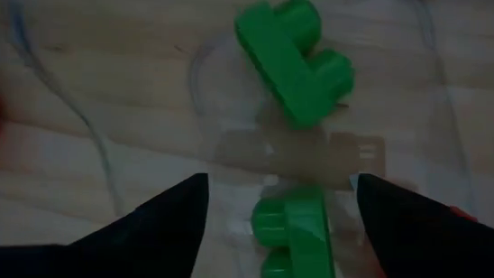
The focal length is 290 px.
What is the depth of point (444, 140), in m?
0.173
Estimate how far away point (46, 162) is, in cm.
20.3
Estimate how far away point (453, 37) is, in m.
0.169
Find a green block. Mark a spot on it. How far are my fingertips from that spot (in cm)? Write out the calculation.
Where the fingertips would meet: at (286, 185), depth ≈ 10.9 cm
Green block: at (278, 32), depth ≈ 14.6 cm
Ahead = object depth − fingertip depth = 14.6 − 10.9 = 3.7 cm
Right of the fingertips ≈ 0.0 cm
Down from the fingertips ≈ -7.0 cm
Total distance = √(ahead² + right² + down²) = √(3.7² + 0.0² + (-7.0)²) = 7.9 cm
